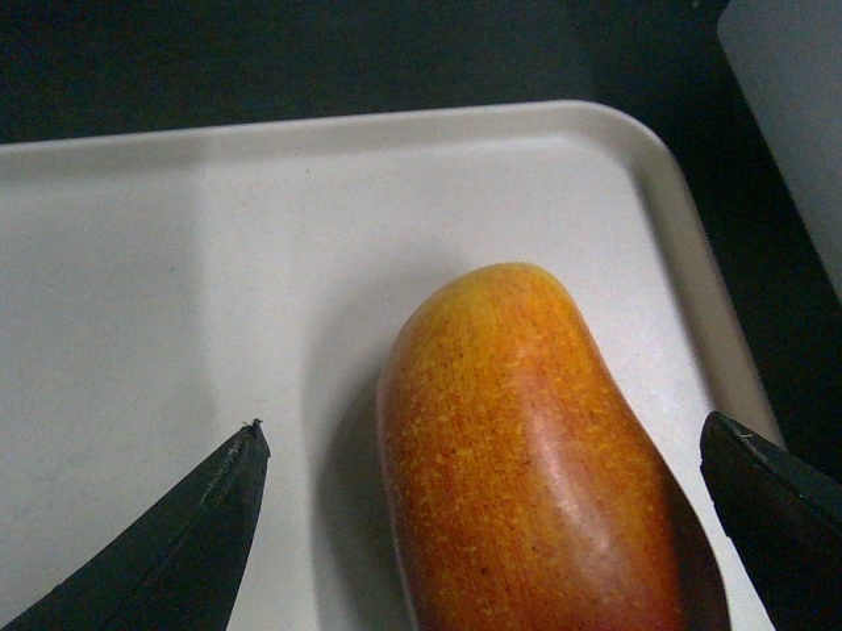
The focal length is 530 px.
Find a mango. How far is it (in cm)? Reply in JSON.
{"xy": [533, 460], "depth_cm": 8.9}
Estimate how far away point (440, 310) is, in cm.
10.8
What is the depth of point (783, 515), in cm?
7.9
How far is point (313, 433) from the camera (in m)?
0.144
